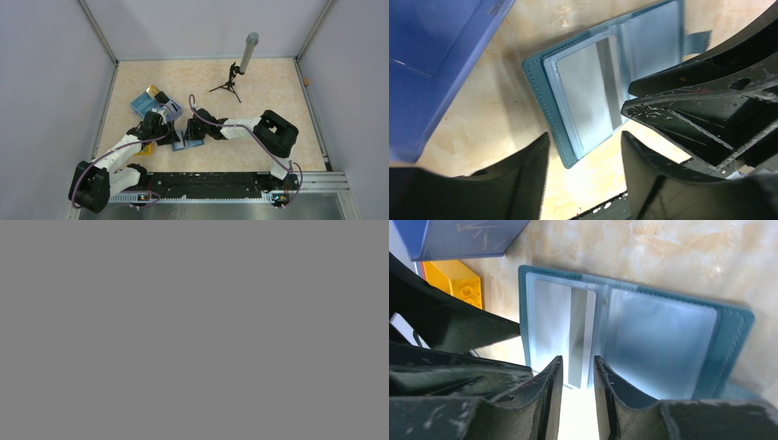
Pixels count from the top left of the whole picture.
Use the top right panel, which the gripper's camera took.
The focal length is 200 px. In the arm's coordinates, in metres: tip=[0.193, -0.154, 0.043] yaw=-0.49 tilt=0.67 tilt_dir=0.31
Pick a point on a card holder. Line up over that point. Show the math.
Card holder: at (549, 110)
Going straight down, the gripper lands at: (576, 126)
Gap right in the picture ≈ -0.022 m
Gap up in the picture ≈ 0.019 m
Picture right, in the arm's axes = (cos(yaw), sin(yaw)) = (cos(-0.49), sin(-0.49)) = (0.882, -0.471)
Picture up, in the arm's axes = (-sin(yaw), cos(yaw)) = (0.471, 0.882)
Move = gap right × picture right + gap up × picture up = -0.022 × (0.882, -0.471) + 0.019 × (0.471, 0.882) = (-0.010, 0.027) m
Goal = tip + move = (0.193, -0.154) + (-0.010, 0.027) = (0.183, -0.127) m
Distance to move = √((-0.010)² + 0.027²) = 0.029 m
Lined up already (within 0.02 m)? 0.029 ≥ 0.02, so no
